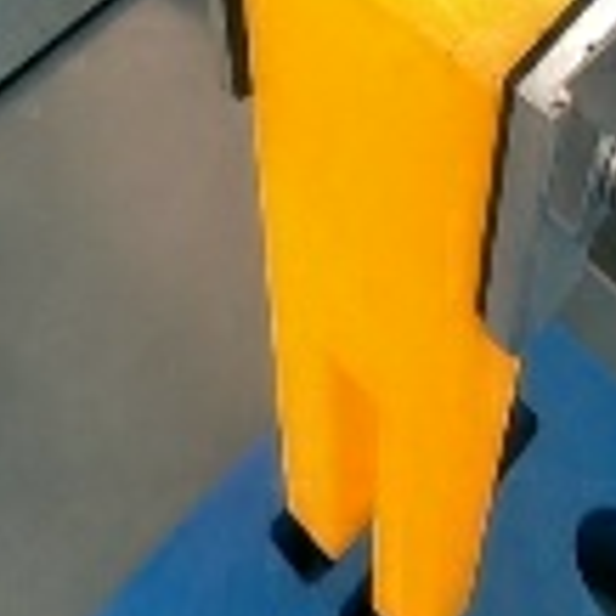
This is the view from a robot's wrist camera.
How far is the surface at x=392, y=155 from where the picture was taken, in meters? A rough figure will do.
0.13 m
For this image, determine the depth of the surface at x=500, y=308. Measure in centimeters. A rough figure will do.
12 cm
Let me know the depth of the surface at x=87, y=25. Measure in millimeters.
497 mm
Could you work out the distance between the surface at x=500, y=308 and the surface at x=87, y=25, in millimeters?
419 mm
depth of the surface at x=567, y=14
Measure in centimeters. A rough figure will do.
11 cm
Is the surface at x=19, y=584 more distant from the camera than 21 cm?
Yes
